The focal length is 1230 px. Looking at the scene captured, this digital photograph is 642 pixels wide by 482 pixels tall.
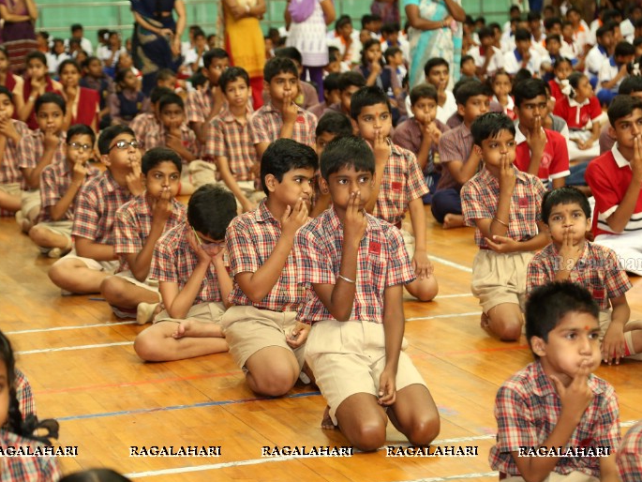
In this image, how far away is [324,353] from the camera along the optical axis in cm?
397

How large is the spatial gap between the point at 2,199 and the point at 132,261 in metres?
2.91

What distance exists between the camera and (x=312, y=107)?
905 centimetres

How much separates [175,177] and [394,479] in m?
2.18

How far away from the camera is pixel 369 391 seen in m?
3.86

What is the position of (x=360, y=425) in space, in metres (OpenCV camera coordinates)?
(0.12, 0.56, 3.75)

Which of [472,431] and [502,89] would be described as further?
[502,89]

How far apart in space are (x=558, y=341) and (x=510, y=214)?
2.42 metres

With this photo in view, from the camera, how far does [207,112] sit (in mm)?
9258

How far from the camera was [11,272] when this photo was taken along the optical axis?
668cm

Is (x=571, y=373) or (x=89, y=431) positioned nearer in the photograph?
(x=571, y=373)

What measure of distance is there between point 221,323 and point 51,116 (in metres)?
3.43

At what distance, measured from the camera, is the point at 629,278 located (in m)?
6.14

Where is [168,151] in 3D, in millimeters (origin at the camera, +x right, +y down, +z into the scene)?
(-669, -392, 5394)

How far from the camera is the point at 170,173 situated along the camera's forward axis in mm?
5328

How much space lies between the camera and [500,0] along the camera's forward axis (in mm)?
18137

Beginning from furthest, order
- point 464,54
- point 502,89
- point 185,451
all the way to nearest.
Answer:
point 464,54, point 502,89, point 185,451

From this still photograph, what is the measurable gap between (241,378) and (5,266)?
2575mm

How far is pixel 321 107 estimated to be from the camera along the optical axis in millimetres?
8965

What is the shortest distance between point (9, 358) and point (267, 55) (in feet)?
40.9

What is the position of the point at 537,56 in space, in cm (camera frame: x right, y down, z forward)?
(245, -209, 1396)

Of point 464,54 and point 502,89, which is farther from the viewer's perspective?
point 464,54

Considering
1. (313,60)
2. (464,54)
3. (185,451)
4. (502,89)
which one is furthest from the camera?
(464,54)
